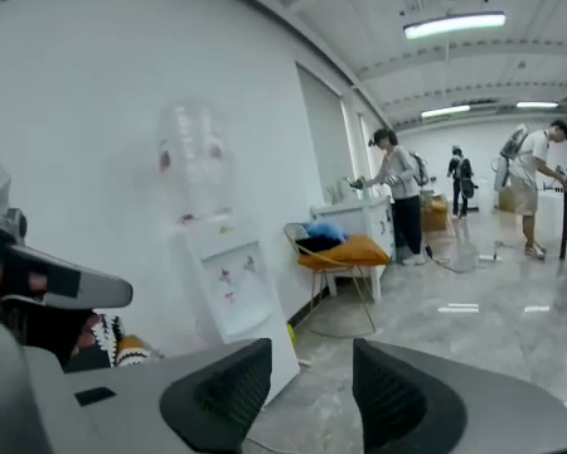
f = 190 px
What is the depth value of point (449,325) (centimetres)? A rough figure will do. 81 cm
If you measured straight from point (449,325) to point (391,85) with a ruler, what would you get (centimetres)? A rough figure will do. 427 cm
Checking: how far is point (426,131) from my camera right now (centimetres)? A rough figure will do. 403 cm
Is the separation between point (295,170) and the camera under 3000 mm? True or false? true
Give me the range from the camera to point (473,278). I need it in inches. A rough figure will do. 46 in
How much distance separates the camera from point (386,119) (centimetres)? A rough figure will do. 418 cm
